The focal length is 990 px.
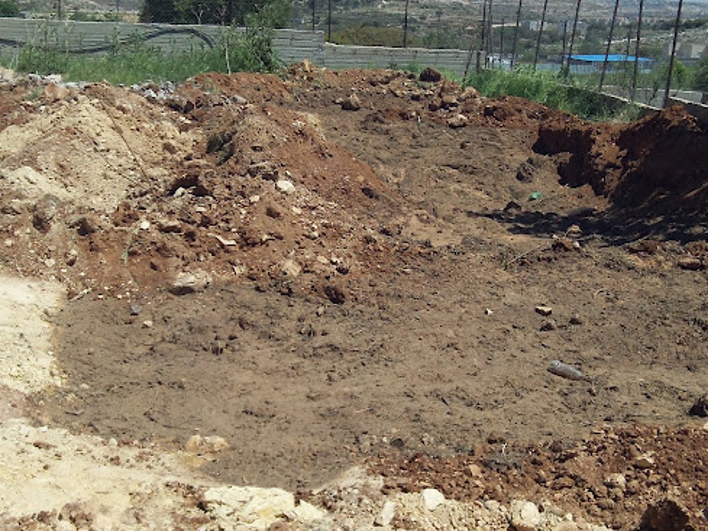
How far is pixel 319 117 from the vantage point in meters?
15.6

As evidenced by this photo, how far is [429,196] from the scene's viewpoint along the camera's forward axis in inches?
538

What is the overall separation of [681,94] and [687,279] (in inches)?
505

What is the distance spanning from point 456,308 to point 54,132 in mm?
5272

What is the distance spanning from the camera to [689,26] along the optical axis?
44503mm

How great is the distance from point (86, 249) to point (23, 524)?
5.02 metres

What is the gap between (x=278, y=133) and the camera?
12172 mm

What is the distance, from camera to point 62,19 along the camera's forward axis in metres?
19.7

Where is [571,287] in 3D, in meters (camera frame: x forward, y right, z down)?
(10.16, 2.22, 0.22)

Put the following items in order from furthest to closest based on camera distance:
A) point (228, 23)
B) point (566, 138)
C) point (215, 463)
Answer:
point (228, 23) → point (566, 138) → point (215, 463)

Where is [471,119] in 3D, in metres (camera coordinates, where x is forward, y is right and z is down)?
(16.77, 1.98, -2.47)

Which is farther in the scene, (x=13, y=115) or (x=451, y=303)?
(x=13, y=115)

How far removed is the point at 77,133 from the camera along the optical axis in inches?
450

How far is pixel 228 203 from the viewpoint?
1074cm

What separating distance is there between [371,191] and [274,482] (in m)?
6.67

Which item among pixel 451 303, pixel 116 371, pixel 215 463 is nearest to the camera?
pixel 215 463

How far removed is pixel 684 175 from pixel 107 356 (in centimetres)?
837

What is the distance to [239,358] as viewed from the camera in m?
8.41

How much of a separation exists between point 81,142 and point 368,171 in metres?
3.87

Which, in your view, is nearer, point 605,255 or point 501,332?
point 501,332

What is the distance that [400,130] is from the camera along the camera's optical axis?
52.0ft

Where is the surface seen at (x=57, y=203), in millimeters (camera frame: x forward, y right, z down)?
(10463, -3155, -662)

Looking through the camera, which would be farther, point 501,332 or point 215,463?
point 501,332
